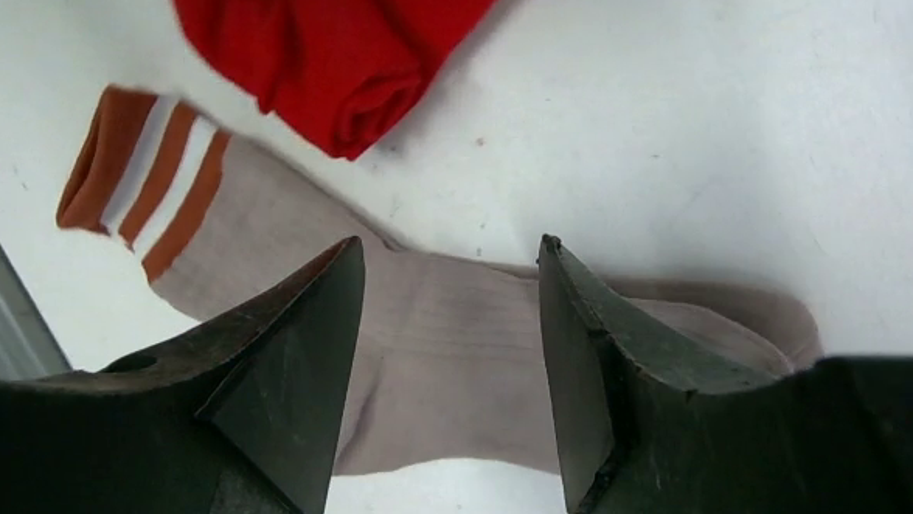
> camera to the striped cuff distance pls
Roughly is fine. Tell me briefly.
The striped cuff appears at a camera distance of 0.24 metres.
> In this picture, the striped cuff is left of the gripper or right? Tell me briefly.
Compared with the jaws, the striped cuff is off to the left.
